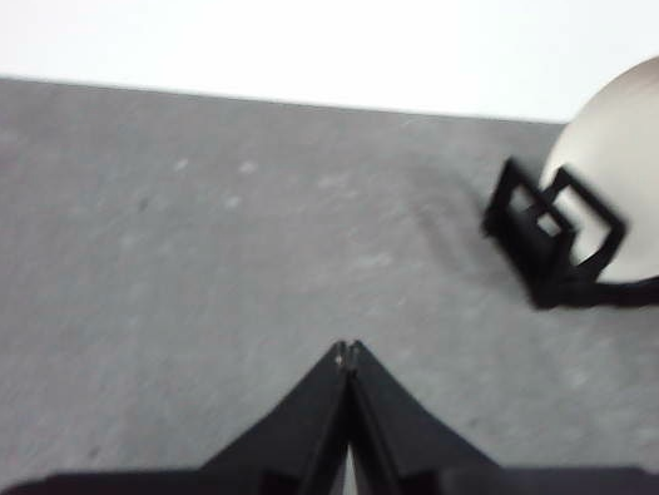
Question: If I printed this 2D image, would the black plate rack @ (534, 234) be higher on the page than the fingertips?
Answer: Yes.

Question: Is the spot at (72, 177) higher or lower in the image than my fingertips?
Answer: Higher.

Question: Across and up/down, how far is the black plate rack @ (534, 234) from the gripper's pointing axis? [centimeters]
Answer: 15.9 cm right / 9.0 cm down.

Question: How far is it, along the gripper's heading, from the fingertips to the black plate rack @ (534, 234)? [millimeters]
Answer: 343 mm.

